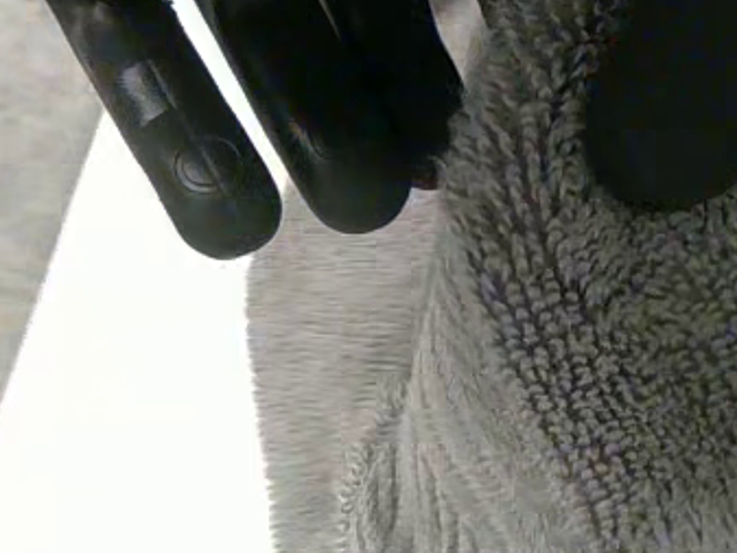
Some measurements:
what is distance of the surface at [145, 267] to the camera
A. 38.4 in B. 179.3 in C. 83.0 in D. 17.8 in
D
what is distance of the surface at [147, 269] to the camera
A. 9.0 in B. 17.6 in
B
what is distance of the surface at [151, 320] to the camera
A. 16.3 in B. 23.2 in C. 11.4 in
A
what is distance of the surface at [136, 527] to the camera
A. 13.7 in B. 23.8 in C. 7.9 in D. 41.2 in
A
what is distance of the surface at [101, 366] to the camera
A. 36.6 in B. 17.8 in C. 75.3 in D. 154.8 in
B
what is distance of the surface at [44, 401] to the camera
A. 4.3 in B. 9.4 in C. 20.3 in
C
